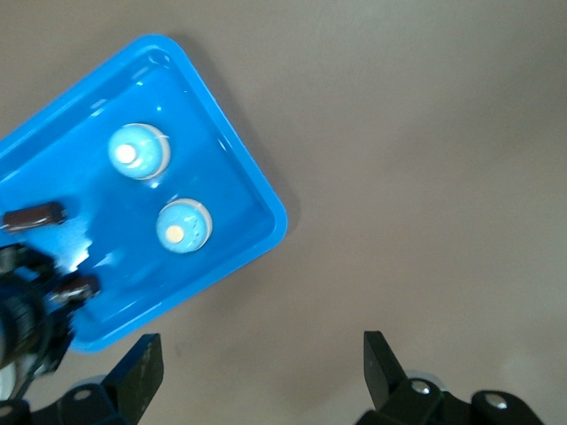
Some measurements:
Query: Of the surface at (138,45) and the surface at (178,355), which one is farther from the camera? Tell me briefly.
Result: The surface at (178,355), I'd say.
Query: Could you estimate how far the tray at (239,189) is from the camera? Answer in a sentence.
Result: That's 41.7 centimetres.
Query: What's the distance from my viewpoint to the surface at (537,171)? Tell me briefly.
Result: 40.6 centimetres or so.
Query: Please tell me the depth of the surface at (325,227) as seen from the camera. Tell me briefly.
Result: 42.7 centimetres from the camera.
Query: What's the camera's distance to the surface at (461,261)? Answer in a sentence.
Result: Its depth is about 43.2 centimetres.
